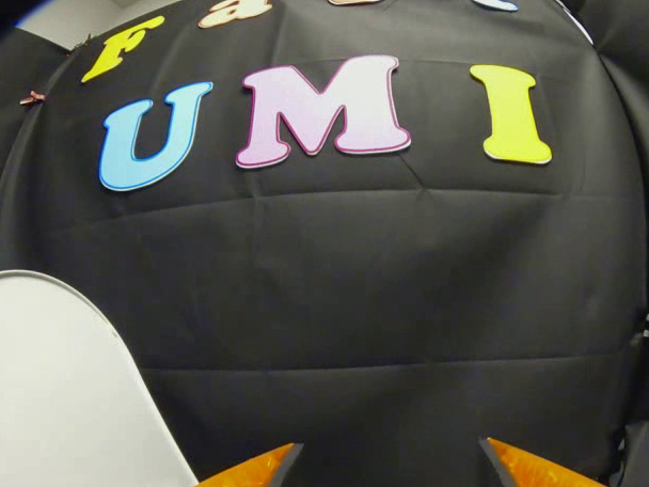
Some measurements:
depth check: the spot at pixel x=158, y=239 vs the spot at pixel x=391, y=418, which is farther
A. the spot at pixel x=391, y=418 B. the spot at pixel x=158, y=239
B. the spot at pixel x=158, y=239
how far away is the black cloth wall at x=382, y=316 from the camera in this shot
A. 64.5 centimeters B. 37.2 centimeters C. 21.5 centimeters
A. 64.5 centimeters
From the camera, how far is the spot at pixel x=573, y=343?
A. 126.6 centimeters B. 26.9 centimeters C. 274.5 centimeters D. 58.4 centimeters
D. 58.4 centimeters
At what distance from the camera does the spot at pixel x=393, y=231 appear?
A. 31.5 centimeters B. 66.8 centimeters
B. 66.8 centimeters
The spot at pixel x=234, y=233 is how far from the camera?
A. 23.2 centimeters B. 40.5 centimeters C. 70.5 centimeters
C. 70.5 centimeters
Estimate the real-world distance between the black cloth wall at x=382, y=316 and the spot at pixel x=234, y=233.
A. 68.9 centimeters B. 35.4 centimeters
B. 35.4 centimeters
